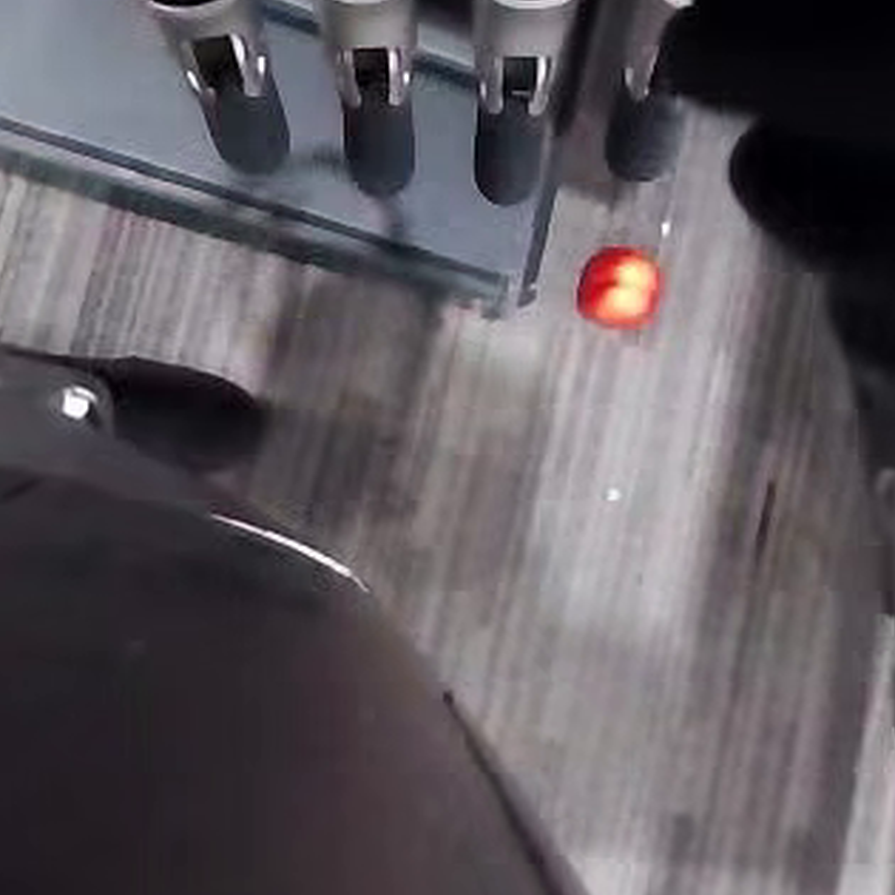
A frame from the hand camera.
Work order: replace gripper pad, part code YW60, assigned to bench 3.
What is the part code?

The part code is YW60.

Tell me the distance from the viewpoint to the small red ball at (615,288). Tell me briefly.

It's roughly 546mm from the lens.

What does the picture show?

A close-up view of a grey streaked surface with a small, shiny red round object on it, a grey-blue panel with a row of dark-tipped metallic parts at the top, and large dark shapes at the sides.

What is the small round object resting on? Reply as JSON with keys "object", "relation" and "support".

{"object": "small round red object", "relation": "on", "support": "grey streaked surface"}

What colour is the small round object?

Bright red-orange

